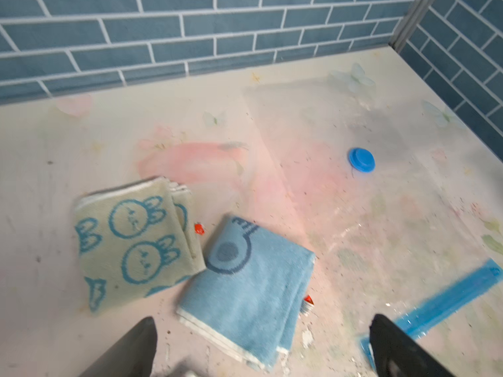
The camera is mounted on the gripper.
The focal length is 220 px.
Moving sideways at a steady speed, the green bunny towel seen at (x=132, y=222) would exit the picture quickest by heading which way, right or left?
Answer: left
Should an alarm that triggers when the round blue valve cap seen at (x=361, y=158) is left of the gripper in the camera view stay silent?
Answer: yes
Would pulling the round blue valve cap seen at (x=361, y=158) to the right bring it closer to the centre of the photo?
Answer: no
